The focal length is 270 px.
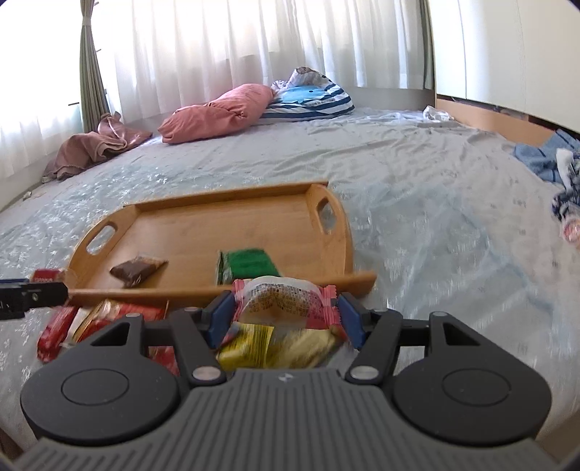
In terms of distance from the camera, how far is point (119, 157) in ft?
3.633

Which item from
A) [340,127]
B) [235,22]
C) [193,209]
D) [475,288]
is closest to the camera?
[475,288]

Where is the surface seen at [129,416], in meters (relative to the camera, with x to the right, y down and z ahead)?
(-0.031, 0.036, 0.037)

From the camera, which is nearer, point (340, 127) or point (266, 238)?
point (266, 238)

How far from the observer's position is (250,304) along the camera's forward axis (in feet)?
0.434

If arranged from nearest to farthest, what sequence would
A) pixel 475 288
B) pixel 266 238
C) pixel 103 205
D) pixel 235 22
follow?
pixel 475 288 < pixel 266 238 < pixel 103 205 < pixel 235 22

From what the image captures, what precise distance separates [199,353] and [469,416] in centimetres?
6.7

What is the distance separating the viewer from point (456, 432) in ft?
0.107

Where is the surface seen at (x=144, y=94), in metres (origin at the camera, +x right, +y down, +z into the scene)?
(-0.957, -0.922, 1.479)

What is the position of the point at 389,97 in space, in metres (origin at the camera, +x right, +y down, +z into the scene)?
(0.662, -0.864, 1.511)

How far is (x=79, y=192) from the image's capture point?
0.641 metres

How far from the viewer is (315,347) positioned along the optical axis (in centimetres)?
18.7

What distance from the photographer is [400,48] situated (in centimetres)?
133.6

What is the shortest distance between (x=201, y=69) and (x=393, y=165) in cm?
146.9

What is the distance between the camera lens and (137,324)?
0.076 metres

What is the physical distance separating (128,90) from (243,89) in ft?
3.083

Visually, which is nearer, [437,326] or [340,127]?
[437,326]

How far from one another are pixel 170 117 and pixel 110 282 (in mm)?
1079

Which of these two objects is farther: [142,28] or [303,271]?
[142,28]

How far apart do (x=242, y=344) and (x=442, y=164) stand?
0.594 m

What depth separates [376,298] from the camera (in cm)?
22.9

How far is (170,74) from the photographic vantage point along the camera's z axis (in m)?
1.428

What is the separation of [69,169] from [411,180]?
1401 mm
